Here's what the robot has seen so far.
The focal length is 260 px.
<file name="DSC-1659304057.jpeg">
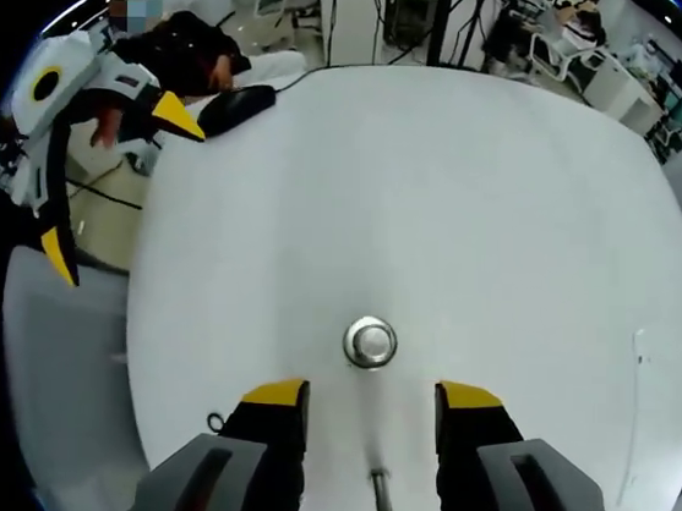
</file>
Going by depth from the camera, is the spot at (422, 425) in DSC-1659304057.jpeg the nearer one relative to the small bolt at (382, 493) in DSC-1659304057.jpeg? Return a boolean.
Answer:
False
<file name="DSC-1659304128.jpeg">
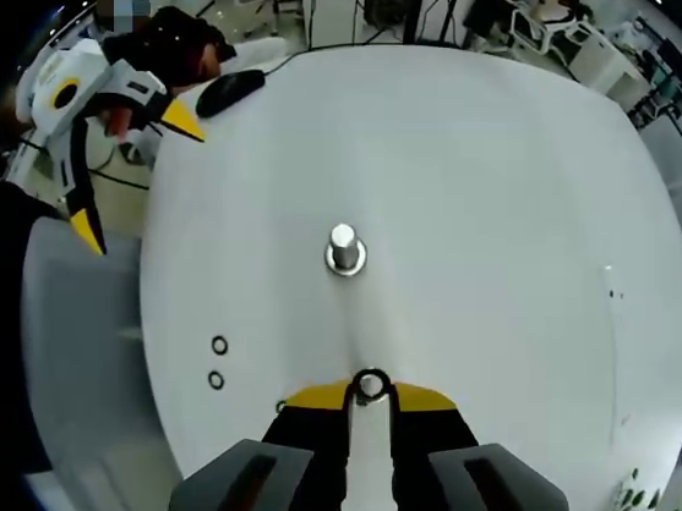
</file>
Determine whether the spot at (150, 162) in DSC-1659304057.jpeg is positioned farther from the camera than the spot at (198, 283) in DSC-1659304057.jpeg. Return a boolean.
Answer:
True
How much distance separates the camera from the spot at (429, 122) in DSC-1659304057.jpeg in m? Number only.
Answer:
0.256
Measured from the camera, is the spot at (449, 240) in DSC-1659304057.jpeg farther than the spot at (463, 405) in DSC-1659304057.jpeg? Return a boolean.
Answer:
True
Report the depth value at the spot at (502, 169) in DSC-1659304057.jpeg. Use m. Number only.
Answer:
0.229
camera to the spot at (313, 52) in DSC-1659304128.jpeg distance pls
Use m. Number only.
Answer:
0.334
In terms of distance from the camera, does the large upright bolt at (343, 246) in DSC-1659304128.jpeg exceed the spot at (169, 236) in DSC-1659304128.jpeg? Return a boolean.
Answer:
False
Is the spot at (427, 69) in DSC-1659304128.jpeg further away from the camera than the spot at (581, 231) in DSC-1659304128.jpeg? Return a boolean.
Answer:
True
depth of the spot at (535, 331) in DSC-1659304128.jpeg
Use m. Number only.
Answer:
0.201
